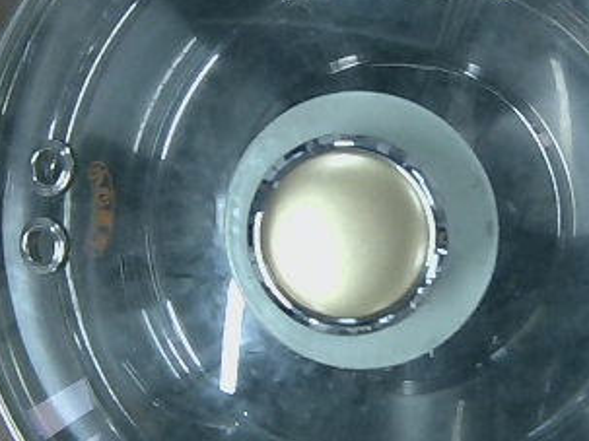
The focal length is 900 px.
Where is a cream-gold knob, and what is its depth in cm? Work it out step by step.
Pixel: (346, 228)
Endpoints: (268, 196), (425, 274)
Size in pixels = √((425 − 268)² + (274 − 196)²) = 175 px
True size ≈ 3.9 cm
Distance from the camera = focal length × true size / size in pixels = 900 × 3.9 / 175 = 20.1 cm
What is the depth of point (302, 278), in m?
0.198
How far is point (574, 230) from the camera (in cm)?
29.4
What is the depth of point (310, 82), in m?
0.297
